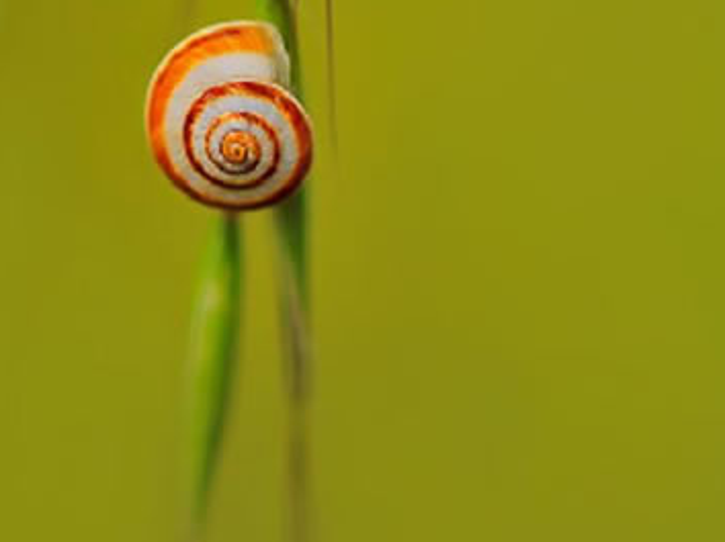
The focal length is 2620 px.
1. Measured side to side, is the orange and white striped shell at column 228, row 117 larger than 3 centimetres? True or false?
false
